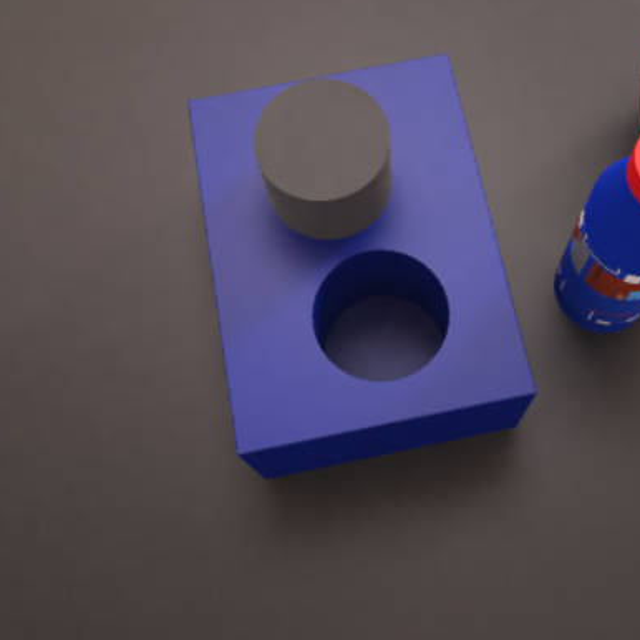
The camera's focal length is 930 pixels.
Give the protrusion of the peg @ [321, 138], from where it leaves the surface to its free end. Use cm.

Around 3.9 cm

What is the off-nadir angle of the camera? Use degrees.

Around 17°

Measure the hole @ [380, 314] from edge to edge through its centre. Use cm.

Around 5.4 cm

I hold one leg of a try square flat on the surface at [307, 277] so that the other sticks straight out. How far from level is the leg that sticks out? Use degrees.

Around 90°

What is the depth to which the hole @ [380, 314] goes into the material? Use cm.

Around 6.1 cm

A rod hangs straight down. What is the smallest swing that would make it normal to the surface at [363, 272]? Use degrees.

Around 90°

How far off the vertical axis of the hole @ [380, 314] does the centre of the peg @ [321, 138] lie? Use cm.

Around 6.1 cm

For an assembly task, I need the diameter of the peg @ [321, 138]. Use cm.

Around 5.1 cm

